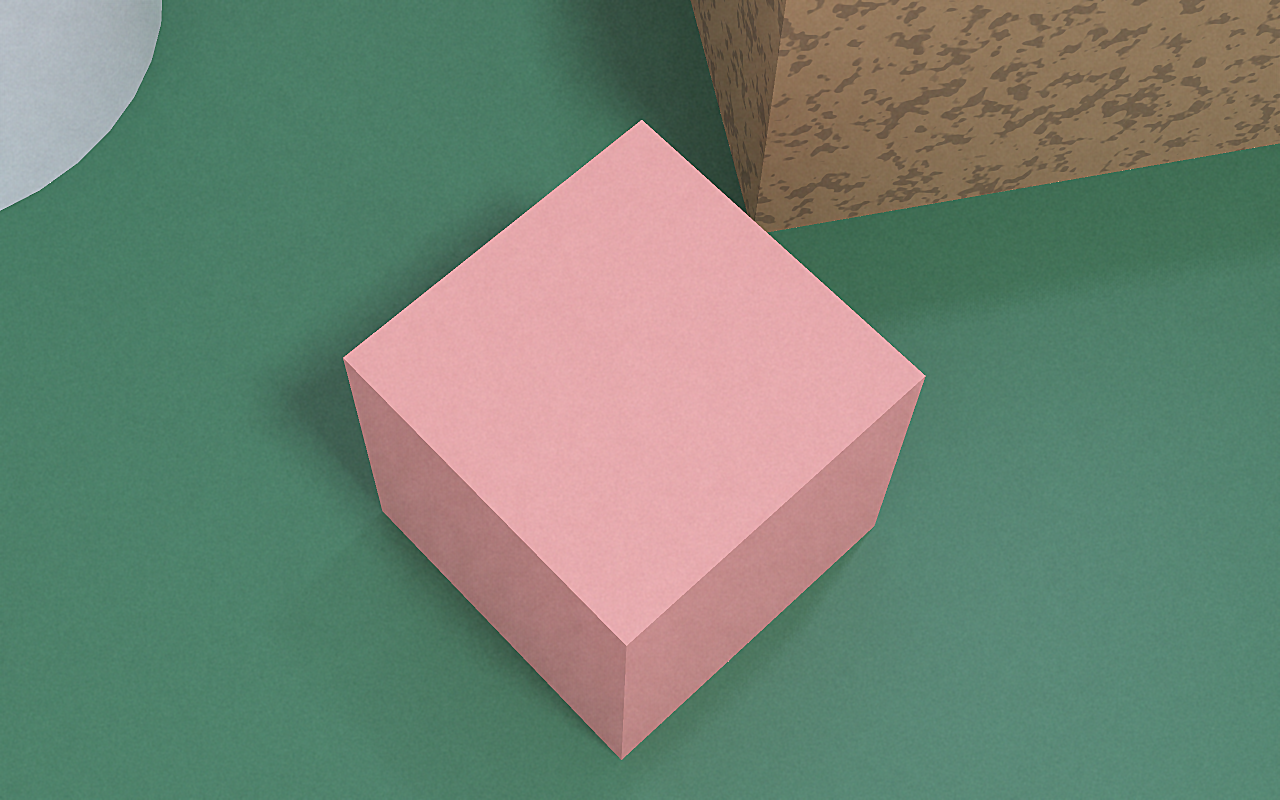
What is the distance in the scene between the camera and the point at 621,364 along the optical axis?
0.810 ft

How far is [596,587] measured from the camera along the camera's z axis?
0.235 metres

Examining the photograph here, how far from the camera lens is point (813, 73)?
0.275m

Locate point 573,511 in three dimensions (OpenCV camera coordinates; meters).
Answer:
(-0.008, 0.013, 0.239)

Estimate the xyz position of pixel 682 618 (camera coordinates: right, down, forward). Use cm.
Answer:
(0.5, 2.6, 24.3)

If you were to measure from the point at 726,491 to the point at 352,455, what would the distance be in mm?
76

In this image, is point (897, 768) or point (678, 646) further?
point (897, 768)

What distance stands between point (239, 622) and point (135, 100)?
9.0 cm

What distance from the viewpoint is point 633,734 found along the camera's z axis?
0.271 metres

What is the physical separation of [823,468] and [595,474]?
0.027m

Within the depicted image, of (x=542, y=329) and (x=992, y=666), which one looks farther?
(x=992, y=666)

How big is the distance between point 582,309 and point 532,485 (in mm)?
24

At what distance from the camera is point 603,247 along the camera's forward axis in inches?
9.99

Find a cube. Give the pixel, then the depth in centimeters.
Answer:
(631,432), 24.3 centimeters

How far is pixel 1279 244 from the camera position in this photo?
314mm

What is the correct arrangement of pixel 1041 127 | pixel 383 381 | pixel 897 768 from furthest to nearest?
pixel 1041 127
pixel 897 768
pixel 383 381

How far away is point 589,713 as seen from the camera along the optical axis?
273 millimetres

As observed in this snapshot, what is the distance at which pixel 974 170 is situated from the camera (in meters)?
0.309
